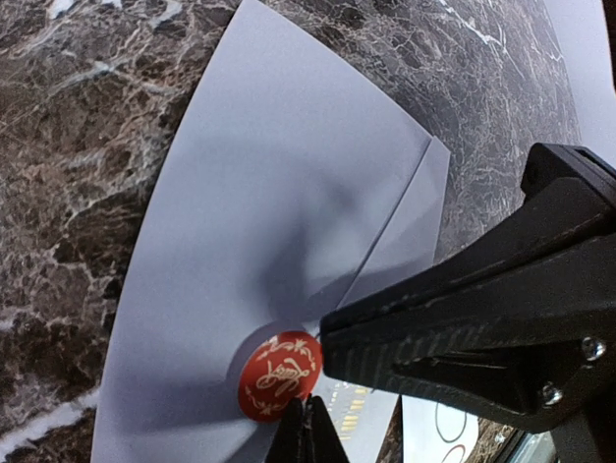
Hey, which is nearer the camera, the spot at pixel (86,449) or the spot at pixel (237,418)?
spot at pixel (86,449)

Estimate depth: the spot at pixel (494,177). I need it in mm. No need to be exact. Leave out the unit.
179

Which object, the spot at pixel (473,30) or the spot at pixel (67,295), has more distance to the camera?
spot at pixel (473,30)

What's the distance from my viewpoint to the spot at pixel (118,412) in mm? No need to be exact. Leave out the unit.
65

